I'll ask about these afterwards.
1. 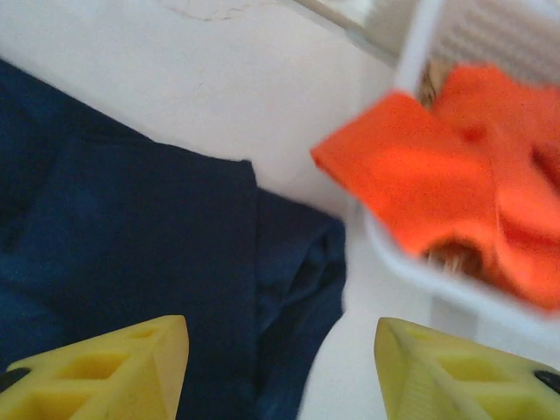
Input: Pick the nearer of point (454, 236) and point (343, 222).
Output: point (454, 236)
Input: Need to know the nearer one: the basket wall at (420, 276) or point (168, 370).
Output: point (168, 370)
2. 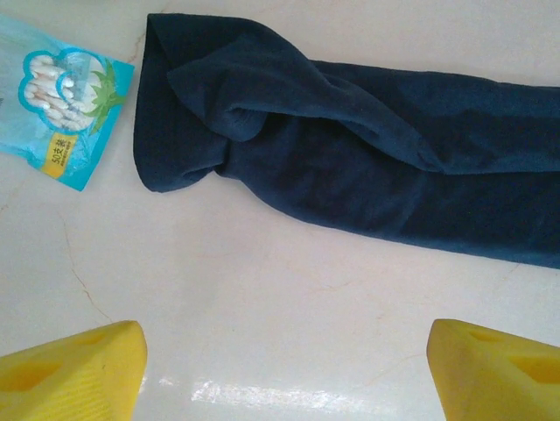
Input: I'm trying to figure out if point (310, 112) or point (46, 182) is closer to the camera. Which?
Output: point (310, 112)
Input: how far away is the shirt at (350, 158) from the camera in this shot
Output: 26.3 centimeters
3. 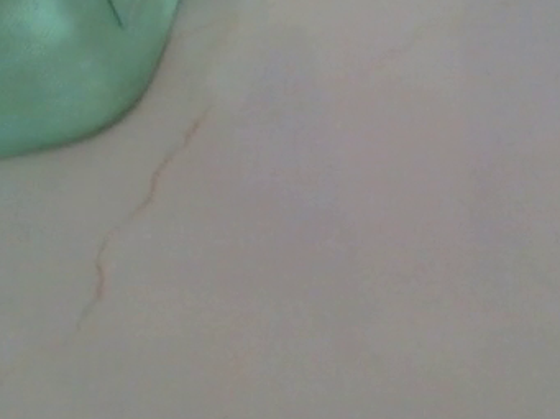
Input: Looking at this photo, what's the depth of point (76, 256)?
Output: 21.7 centimeters
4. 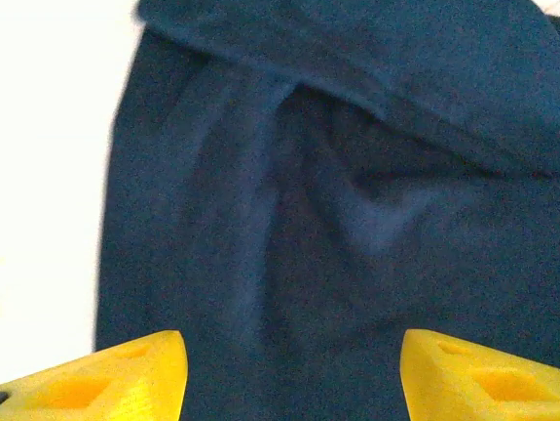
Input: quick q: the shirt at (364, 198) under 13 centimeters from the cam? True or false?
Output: false
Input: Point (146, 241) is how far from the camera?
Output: 16.7 centimeters
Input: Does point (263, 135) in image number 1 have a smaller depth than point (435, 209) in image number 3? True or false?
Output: false
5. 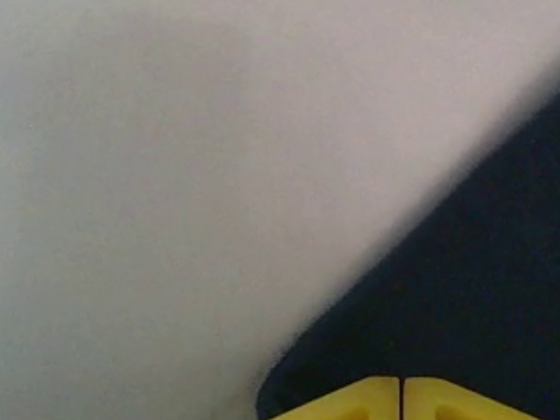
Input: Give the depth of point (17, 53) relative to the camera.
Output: 9.1 centimeters
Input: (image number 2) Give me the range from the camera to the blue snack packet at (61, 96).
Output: 22.6 centimeters
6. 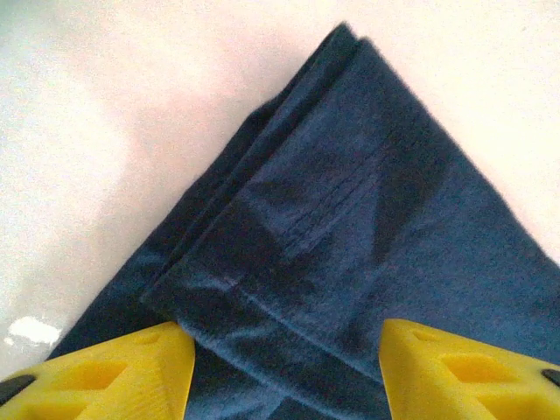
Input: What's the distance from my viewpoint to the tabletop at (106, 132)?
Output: 8.7 centimeters
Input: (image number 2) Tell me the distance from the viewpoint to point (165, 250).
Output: 25.5 centimeters
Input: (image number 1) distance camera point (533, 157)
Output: 22.2 centimeters
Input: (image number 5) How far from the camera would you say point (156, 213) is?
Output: 9.7 centimeters
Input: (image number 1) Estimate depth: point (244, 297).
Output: 26.6 centimeters
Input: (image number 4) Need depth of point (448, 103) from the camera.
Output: 17.2 centimeters
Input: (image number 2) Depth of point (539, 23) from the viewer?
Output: 31.0 centimeters
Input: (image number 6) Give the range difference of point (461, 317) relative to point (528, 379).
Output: 6.7 centimeters
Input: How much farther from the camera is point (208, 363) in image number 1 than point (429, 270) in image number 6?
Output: 13.5 centimeters
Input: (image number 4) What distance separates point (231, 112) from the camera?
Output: 16.4 centimeters
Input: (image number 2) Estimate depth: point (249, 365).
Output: 27.0 centimeters
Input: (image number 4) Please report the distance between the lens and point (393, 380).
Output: 18.4 centimeters
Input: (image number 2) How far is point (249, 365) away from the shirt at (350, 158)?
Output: 17.9 centimeters
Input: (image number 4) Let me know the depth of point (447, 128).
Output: 17.3 centimeters
